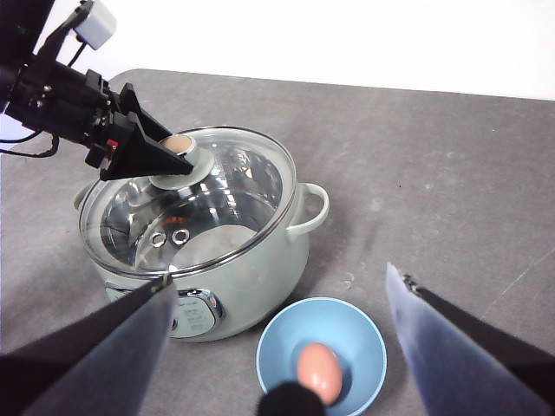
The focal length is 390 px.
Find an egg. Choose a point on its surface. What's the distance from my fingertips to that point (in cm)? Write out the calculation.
Where the fingertips would meet: pixel (284, 282), depth ≈ 13.4 cm
Egg: pixel (318, 368), depth ≈ 36.9 cm
Ahead = object depth − fingertip depth = 36.9 − 13.4 = 23.5 cm
Right of the fingertips ≈ 3.2 cm
Down from the fingertips ≈ 12.7 cm
Straight-line distance = √(ahead² + right² + down²) = √(23.5² + 3.2² + 12.7²) = 26.9 cm
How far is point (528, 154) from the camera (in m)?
0.59
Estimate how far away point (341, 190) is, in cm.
59.6
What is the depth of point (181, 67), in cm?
97.9
